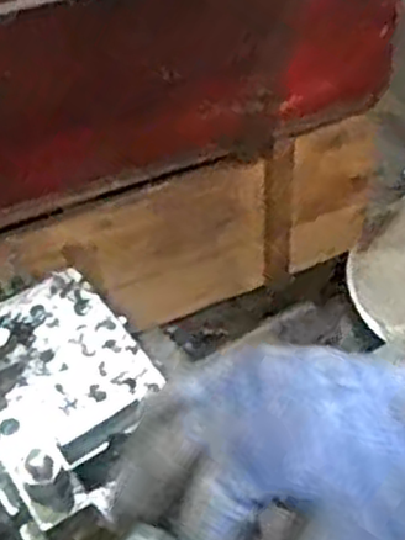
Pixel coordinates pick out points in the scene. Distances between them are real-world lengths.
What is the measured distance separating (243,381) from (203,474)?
34 mm

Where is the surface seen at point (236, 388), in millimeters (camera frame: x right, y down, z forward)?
(11, 38, 283)

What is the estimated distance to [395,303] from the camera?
1.964ft

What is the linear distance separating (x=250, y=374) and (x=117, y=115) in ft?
1.317

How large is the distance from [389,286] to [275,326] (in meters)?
0.081

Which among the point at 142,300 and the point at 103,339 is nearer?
the point at 103,339

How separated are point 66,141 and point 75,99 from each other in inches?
1.19

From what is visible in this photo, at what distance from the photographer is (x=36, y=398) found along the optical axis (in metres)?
0.502

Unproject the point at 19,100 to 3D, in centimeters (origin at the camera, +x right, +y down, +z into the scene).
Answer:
(-12.8, -11.8, 63.1)

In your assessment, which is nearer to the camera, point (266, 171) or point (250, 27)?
point (250, 27)

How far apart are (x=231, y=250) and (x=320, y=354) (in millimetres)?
462

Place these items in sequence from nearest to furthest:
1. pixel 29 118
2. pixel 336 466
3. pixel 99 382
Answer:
pixel 336 466
pixel 99 382
pixel 29 118

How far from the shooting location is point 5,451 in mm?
480

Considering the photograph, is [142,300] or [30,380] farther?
[142,300]

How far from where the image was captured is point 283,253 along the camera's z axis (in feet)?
2.613

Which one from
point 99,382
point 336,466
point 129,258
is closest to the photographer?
point 336,466

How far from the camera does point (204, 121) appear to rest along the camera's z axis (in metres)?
0.671

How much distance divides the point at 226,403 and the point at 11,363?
0.864 ft

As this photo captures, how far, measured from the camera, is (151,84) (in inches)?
25.74

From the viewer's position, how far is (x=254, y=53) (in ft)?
2.161

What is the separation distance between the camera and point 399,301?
0.600 m

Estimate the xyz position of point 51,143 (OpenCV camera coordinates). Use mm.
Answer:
(-108, -90, 645)

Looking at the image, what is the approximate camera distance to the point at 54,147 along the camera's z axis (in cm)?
64.6
